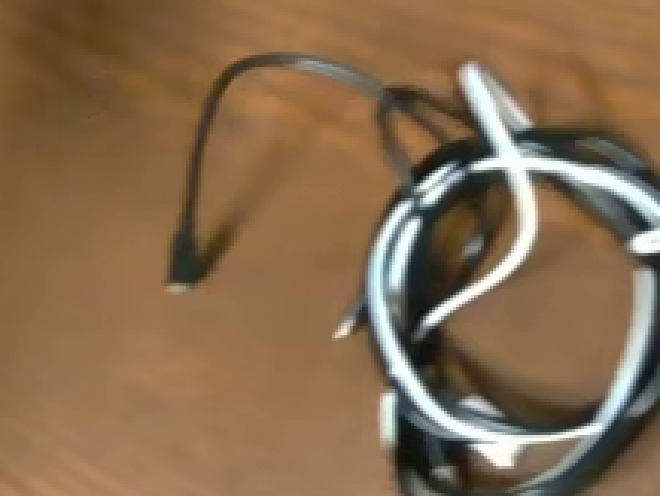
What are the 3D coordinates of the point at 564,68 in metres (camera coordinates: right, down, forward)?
(0.086, -0.066, 0.357)

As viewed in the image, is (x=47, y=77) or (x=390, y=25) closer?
(x=390, y=25)

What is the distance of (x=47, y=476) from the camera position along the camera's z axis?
0.40m

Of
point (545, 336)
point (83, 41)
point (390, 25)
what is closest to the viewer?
point (545, 336)

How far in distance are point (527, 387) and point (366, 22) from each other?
165mm

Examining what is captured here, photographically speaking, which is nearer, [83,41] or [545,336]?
[545,336]

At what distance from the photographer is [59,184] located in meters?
0.45

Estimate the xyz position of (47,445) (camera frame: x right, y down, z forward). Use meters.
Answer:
(-0.111, 0.079, 0.409)

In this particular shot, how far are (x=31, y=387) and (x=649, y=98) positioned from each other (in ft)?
0.89

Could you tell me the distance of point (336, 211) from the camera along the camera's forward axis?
0.38 meters

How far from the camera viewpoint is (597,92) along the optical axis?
1.141 feet

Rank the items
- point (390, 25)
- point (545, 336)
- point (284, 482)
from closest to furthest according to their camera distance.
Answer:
point (545, 336) → point (284, 482) → point (390, 25)

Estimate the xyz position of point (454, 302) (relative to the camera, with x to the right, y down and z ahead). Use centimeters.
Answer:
(4.4, 1.9, 33.6)

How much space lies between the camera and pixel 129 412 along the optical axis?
1.300 ft

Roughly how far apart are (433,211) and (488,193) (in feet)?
0.08

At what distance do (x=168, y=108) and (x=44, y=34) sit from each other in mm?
89

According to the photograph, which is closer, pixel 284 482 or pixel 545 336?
pixel 545 336

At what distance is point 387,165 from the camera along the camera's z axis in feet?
1.24

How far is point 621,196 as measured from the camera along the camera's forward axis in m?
0.32

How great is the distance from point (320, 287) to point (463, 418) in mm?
87

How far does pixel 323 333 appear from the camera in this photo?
1.205ft

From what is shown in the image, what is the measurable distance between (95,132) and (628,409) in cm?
26.7

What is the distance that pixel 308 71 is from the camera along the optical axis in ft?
1.34
